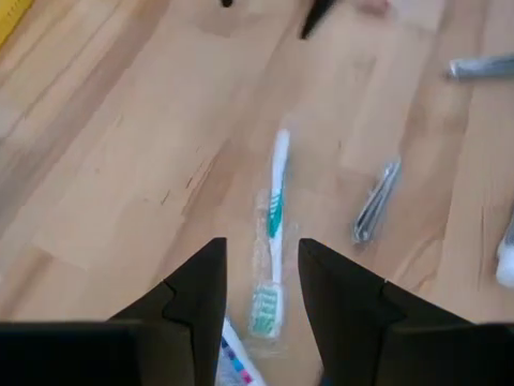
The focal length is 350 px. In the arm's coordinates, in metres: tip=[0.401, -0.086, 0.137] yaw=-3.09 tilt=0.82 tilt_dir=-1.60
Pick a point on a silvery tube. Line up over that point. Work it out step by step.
Silvery tube: pixel (375, 201)
Spot straight below the gripper: (231, 318)
Error right in the image: about 0.108 m
Error up in the image: about 0.084 m
Image right, in the arm's axes = (cos(yaw), sin(yaw)) = (cos(-3.09), sin(-3.09)) = (-0.999, -0.052)
Image up, in the arm's axes = (-sin(yaw), cos(yaw)) = (0.052, -0.999)
Move = error right * image right + error up * image up = 0.108 * (-0.999, -0.052) + 0.084 * (0.052, -0.999) = (-0.104, -0.090) m
Target = tip + move = (0.401, -0.086) + (-0.104, -0.090) = (0.297, -0.176) m
Distance to move = sqrt((-0.104)^2 + (-0.090)^2) = 0.138 m
Lined up before the move (within 0.02 m)? 0.138 >= 0.02, so no
